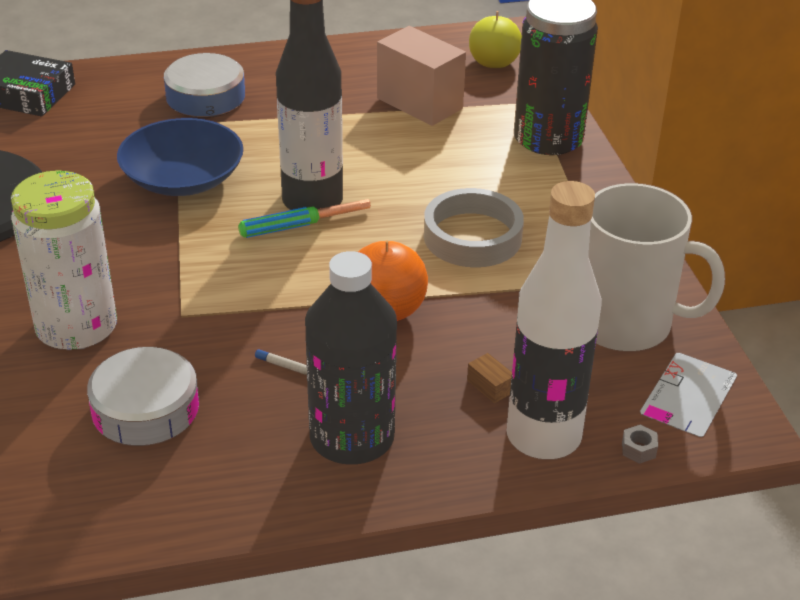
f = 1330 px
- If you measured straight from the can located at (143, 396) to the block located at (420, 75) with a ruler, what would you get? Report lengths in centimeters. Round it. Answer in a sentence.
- It comes to 51cm.
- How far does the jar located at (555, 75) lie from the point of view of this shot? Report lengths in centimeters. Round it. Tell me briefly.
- Roughly 129cm from the viewpoint.
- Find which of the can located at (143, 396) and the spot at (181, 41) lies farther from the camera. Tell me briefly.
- Looks like the spot at (181, 41).
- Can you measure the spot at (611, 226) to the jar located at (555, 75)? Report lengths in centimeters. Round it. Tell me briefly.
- 22cm
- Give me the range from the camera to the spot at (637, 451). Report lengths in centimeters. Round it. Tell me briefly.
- Estimated at 102cm.
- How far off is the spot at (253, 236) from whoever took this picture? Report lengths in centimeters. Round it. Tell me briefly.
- 124cm from the camera.
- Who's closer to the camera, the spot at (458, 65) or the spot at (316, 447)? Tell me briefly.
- Going with the spot at (316, 447).
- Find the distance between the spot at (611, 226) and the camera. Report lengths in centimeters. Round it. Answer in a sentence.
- The spot at (611, 226) sits about 115cm away.
